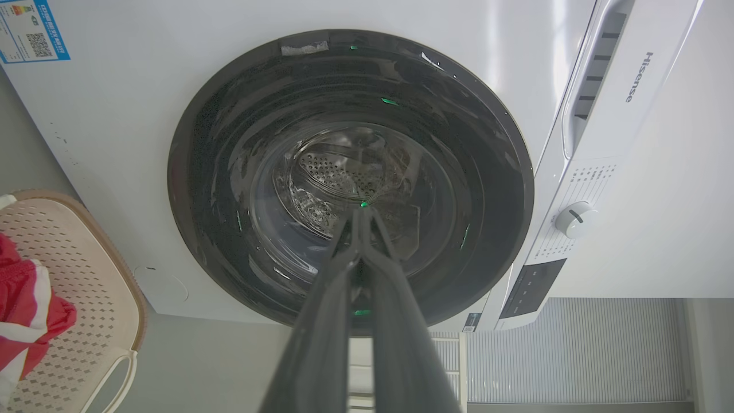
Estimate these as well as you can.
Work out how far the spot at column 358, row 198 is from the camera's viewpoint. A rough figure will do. 47 cm
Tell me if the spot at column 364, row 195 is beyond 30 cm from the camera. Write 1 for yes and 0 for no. 1
